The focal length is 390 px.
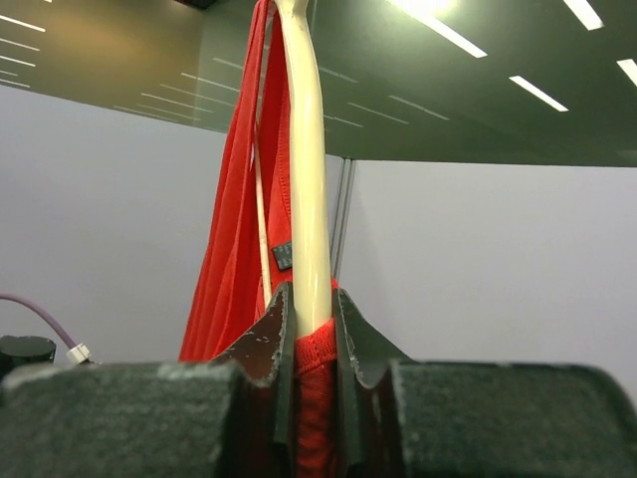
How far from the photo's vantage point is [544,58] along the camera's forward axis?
5.672ft

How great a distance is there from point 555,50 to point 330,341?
2.050m

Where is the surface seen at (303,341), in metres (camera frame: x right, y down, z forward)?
(-0.006, 0.028, 0.112)

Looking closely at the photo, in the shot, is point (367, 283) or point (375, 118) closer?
point (367, 283)

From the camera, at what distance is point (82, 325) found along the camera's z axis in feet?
2.615

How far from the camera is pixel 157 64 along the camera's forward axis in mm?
1770

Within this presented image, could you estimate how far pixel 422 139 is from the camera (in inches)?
81.41

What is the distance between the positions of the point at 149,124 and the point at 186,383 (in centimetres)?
91.3

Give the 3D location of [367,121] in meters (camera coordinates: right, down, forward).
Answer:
(0.233, -0.622, 2.000)

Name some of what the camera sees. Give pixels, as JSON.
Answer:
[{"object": "pale wooden hanger", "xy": [307, 179]}]

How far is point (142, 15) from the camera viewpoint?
1.727 metres

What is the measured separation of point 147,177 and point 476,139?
181.4 centimetres

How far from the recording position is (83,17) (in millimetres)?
1632

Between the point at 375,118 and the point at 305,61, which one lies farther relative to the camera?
the point at 375,118

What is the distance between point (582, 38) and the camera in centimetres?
155.8

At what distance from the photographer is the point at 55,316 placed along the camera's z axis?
2.523 feet

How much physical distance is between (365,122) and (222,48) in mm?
793

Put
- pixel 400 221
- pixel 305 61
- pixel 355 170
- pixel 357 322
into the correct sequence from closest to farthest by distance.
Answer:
pixel 357 322 < pixel 305 61 < pixel 400 221 < pixel 355 170
